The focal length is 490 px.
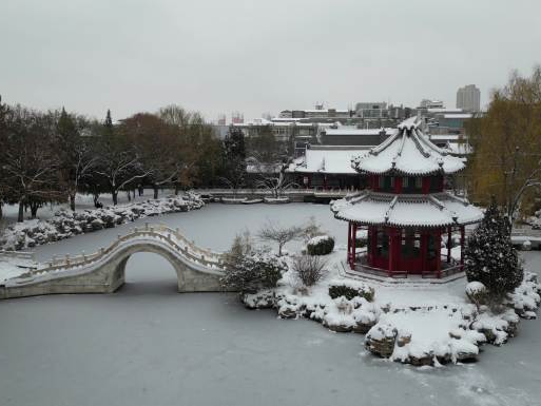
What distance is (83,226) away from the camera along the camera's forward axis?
36224mm

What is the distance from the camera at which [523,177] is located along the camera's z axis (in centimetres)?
2876

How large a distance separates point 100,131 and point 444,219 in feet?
136

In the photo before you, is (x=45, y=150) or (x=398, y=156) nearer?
(x=398, y=156)

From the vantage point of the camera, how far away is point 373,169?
21.8m

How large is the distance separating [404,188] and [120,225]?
25.2m

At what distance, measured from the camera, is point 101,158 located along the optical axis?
44108 mm

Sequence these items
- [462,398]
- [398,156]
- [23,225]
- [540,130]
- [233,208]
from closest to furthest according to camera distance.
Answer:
[462,398] < [398,156] < [540,130] < [23,225] < [233,208]

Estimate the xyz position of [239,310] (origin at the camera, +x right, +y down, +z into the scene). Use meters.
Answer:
(-1.25, 4.44, 20.56)

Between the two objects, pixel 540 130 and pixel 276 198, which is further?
pixel 276 198

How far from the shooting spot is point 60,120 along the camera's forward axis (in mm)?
44849

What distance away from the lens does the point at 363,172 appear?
22.6 meters

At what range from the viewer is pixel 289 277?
22.2 metres

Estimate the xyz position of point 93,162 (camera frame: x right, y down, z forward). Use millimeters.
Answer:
(-14991, -3401, 43066)

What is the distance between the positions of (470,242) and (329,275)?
6.55 m

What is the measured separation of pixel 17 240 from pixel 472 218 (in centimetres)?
2577

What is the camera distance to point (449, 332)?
16.3 meters

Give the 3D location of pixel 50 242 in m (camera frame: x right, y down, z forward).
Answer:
(-14.23, 2.53, 33.03)

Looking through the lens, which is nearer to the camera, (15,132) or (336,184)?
(15,132)

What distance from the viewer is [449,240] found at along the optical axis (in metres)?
22.5

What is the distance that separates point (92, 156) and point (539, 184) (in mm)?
34824

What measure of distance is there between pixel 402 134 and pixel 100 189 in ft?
105

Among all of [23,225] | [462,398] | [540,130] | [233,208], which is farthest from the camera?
[233,208]
